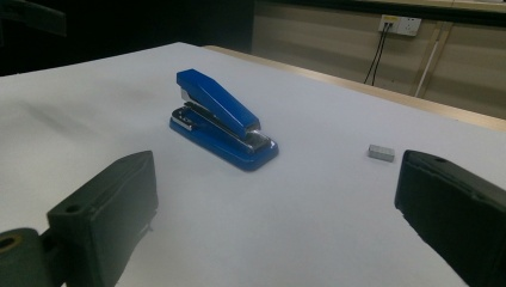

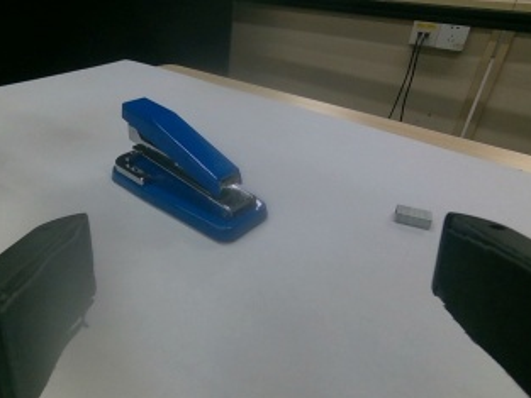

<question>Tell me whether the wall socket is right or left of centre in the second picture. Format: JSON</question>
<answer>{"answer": "right"}</answer>
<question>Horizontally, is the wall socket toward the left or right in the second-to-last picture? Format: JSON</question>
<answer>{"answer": "right"}</answer>
